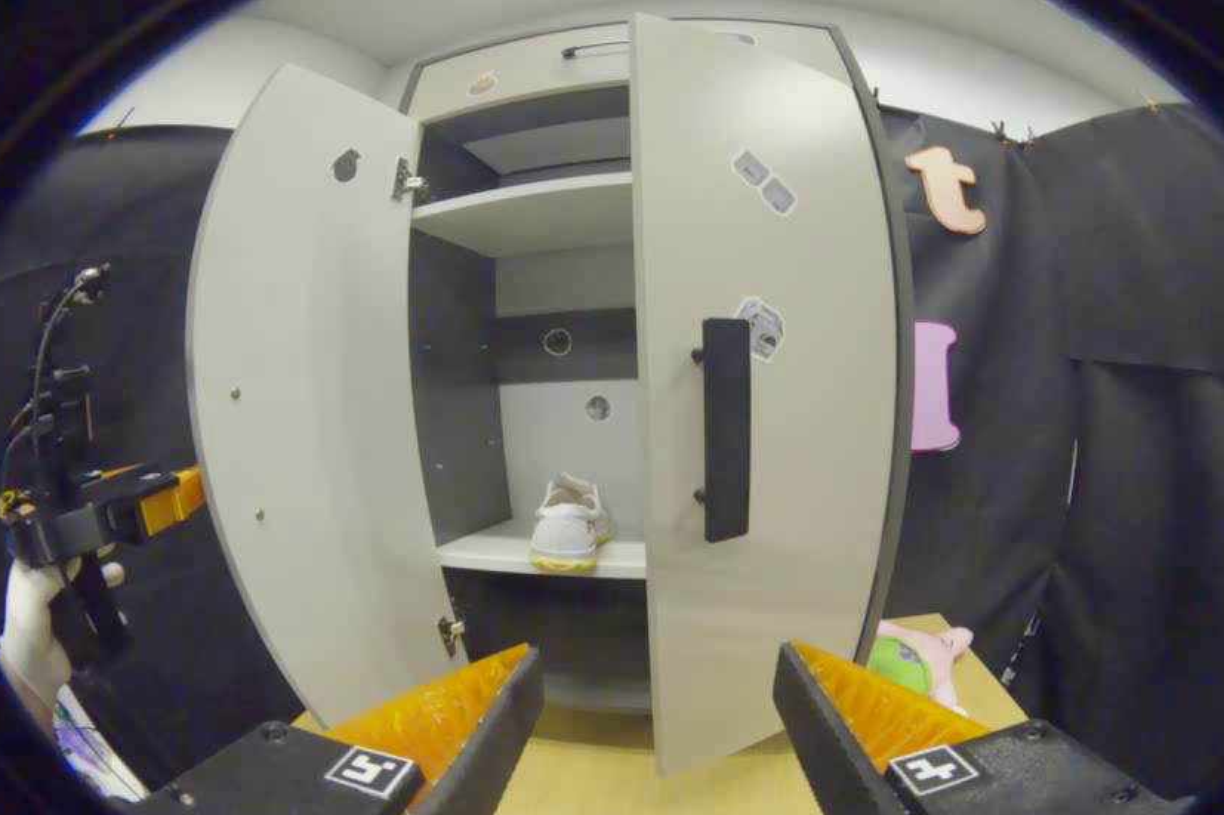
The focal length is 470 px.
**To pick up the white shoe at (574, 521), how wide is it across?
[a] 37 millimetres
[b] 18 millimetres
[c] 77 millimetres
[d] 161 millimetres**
c

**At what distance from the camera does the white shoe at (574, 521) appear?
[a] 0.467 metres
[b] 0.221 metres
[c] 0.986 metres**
a

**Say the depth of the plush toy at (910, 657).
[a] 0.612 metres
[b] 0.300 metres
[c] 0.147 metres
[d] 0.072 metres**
a

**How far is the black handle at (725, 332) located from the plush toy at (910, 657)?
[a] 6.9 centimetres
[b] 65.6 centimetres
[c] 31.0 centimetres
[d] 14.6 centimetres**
b

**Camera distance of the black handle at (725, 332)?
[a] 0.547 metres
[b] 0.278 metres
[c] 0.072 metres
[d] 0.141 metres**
b

